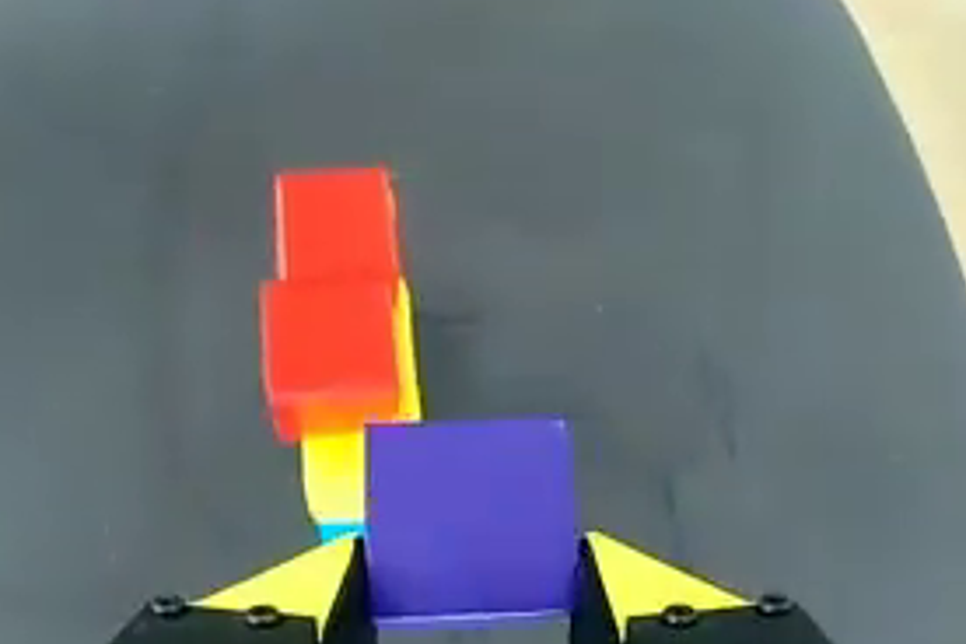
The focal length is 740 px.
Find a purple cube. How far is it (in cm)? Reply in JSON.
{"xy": [470, 502], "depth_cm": 9.4}
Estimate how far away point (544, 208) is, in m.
0.341
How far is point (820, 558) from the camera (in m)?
0.276
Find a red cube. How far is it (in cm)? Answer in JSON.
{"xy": [330, 215], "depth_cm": 18.1}
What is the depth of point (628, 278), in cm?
32.9
